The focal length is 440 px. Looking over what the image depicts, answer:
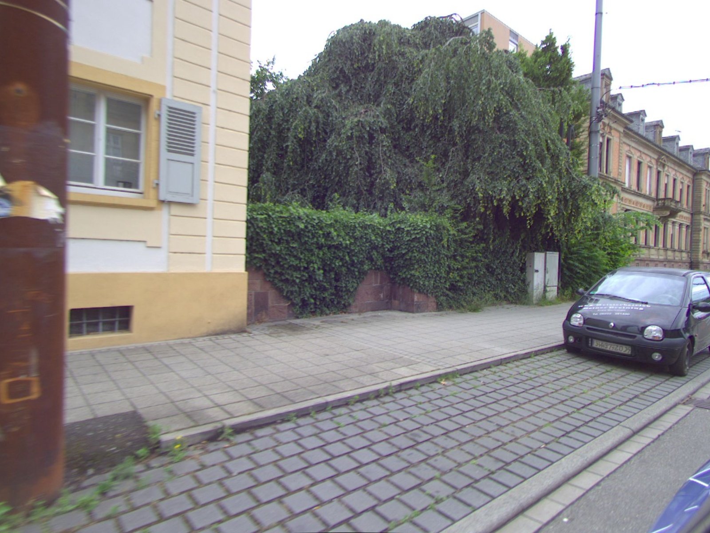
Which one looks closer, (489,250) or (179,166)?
(179,166)

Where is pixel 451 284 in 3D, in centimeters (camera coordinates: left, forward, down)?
(-227, 1042, 40)

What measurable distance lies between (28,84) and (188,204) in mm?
3987

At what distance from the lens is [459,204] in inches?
418

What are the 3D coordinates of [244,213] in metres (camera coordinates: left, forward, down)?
(1.72, 6.80, -0.78)

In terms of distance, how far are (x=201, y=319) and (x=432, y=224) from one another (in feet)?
17.1

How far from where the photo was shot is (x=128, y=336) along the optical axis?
573 cm

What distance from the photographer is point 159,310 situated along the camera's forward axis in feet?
19.7

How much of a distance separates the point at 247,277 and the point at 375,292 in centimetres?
313

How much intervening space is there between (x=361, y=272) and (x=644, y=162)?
37624 millimetres

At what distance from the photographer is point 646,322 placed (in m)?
6.11

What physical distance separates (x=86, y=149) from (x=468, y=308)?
8287 mm

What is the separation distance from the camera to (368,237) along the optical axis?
359 inches

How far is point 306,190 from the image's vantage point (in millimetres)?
11795

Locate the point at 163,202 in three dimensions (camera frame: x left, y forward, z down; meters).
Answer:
(2.63, 6.00, -0.85)

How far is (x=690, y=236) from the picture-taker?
4751 cm

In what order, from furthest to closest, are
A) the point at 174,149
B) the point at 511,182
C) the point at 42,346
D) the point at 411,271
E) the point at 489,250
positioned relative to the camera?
the point at 489,250 > the point at 511,182 > the point at 411,271 > the point at 174,149 > the point at 42,346

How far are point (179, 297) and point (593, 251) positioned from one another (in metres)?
13.4

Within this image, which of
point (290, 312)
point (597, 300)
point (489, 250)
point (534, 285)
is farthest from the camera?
point (534, 285)

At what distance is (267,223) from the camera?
7.53 meters

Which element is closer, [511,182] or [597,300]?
[597,300]

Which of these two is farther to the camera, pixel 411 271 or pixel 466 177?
pixel 466 177

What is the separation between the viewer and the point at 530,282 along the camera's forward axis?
41.1 ft
